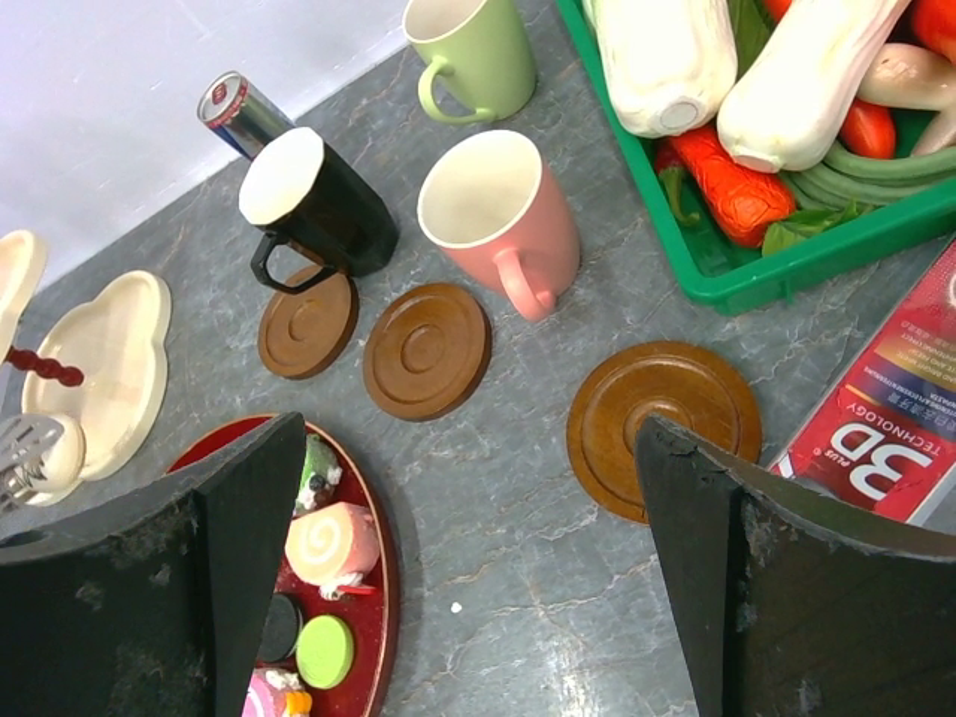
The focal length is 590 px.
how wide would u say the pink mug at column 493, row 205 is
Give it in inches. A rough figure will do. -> 3 in.
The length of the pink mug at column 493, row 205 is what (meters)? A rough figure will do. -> 0.12 m.
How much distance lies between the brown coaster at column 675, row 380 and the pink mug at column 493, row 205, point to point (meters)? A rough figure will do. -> 0.16 m.
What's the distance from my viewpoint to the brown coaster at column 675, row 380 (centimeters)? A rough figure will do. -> 34 cm.
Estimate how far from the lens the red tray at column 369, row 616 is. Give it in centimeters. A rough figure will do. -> 39 cm.
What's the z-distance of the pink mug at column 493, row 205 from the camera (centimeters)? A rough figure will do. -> 39 cm.
